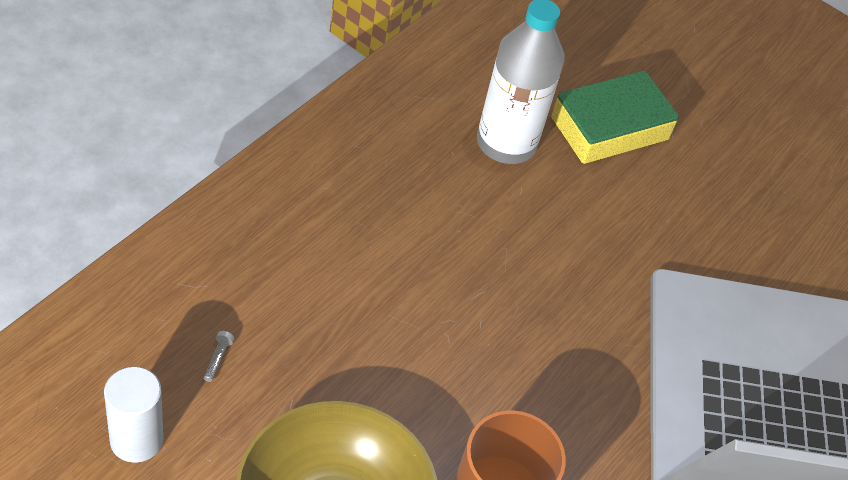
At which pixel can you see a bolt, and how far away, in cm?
(218, 353), 112.4 cm

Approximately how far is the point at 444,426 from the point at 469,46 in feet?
1.566

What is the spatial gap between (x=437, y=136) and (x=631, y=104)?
0.206 m

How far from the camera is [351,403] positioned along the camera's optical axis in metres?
1.073

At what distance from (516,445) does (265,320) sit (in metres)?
0.255

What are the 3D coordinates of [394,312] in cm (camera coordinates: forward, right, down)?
(118.9, -2.7, 6.7)

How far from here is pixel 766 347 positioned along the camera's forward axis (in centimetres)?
120.9

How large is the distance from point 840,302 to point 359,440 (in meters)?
0.503

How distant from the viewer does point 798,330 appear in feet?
4.024

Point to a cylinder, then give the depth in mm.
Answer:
(134, 414), 1000 mm

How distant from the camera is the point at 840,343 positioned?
48.19 inches

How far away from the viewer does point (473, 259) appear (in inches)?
48.79

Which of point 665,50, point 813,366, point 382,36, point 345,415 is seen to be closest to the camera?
point 345,415

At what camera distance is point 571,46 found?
1.439 meters

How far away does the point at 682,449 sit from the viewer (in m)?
1.129

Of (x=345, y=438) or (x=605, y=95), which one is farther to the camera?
(x=605, y=95)

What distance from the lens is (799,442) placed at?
114.9 cm

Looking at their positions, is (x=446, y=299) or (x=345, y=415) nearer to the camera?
(x=345, y=415)

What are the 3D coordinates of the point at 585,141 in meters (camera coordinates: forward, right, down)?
(1.313, 0.165, -0.101)
